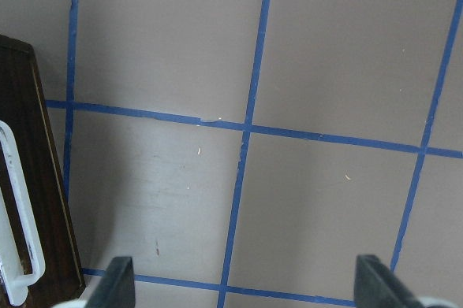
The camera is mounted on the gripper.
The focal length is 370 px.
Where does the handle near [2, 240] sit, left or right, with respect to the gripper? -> Compared with the jaws, the handle near [2, 240] is off to the left.
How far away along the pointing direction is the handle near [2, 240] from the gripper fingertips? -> The gripper's remaining advance to be level with the handle near [2, 240] is 18.1 centimeters.
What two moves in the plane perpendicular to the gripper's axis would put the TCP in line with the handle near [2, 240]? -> The in-plane displacement from the gripper axis to the handle near [2, 240] amounts to 22.1 centimeters left and 6.4 centimeters down.
